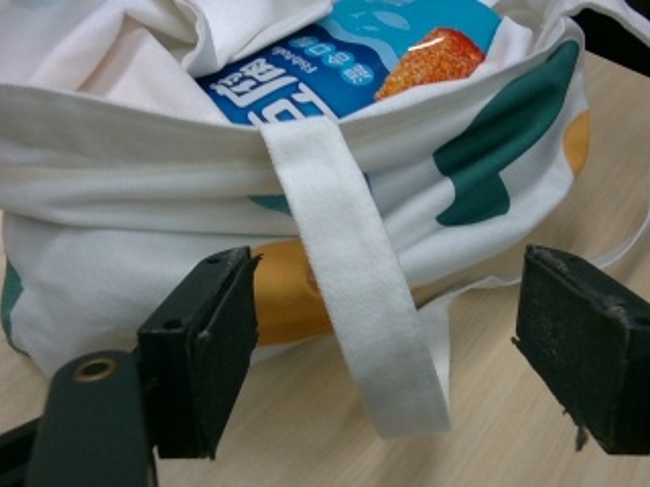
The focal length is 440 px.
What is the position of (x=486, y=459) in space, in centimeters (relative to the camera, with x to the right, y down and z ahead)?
(7.1, 9.5, 18.8)

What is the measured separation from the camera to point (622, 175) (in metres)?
0.335

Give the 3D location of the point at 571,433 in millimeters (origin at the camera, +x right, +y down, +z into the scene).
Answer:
(116, 89, 199)

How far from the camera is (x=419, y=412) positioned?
131 mm

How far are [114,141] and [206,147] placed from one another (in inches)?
1.09

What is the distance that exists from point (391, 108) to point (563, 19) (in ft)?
0.411

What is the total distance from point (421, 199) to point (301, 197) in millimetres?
71

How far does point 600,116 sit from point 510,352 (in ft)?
0.956

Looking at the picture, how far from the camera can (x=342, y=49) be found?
238mm

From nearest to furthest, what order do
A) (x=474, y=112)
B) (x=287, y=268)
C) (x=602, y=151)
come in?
(x=287, y=268) < (x=474, y=112) < (x=602, y=151)

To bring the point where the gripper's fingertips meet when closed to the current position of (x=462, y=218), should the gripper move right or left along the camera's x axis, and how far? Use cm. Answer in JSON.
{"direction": "right", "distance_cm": 4.3}

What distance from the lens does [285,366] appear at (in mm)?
209

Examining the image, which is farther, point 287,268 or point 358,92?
point 358,92

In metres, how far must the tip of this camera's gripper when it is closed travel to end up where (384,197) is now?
0.071

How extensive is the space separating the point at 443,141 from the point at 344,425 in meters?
0.130

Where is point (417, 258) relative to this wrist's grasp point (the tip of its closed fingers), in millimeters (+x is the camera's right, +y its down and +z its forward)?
(18, -2, 54)

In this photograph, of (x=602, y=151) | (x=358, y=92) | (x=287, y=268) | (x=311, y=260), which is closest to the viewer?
(x=311, y=260)

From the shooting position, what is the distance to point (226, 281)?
0.086m

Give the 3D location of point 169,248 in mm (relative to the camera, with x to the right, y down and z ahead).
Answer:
(-55, 2, 160)

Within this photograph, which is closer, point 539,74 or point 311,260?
point 311,260

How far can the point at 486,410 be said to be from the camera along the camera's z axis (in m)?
0.203

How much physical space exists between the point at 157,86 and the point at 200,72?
3.3cm

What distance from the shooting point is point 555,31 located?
8.35 inches

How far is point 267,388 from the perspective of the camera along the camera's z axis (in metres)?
0.202

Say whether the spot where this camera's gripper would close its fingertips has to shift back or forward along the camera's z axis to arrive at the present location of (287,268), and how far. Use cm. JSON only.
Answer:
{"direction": "forward", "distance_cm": 3.3}

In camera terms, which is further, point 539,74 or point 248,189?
point 539,74

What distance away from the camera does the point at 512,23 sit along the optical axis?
0.782 ft
